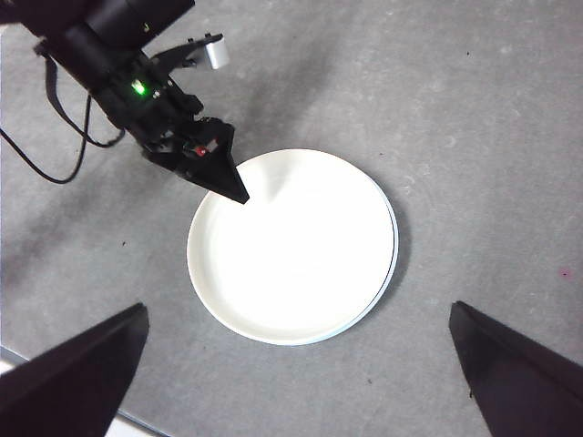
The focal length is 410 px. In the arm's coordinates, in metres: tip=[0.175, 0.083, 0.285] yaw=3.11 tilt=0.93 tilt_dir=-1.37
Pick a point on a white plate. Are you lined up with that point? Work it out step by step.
White plate: pixel (292, 249)
Going straight down, the gripper lands at: (387, 407)
Error right in the picture ≈ -0.081 m
Error up in the picture ≈ 0.150 m
Picture right, in the arm's axes = (cos(yaw), sin(yaw)) = (cos(3.11), sin(3.11)) = (-1.000, 0.032)
Picture up, in the arm's axes = (-sin(yaw), cos(yaw)) = (-0.032, -1.000)
Move = error right * picture right + error up * picture up = -0.081 * (-1.000, 0.032) + 0.150 * (-0.032, -1.000) = (0.076, -0.153) m
Target = tip + move = (0.175, 0.083) + (0.076, -0.153) = (0.251, -0.070) m
Length of the move = sqrt(0.076^2 + (-0.153)^2) = 0.171 m
Lined up (within 0.02 m)? 0.171 >= 0.02, so no
